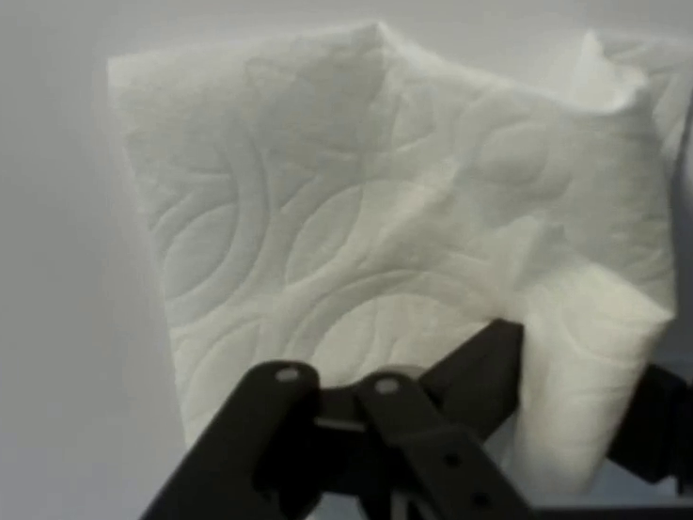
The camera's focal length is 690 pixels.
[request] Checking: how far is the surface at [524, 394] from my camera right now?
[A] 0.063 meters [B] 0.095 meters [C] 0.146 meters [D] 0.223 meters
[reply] C
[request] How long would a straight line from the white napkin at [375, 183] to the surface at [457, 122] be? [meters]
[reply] 0.020 meters.
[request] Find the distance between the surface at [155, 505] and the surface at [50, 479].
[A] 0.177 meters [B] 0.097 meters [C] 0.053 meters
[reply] B
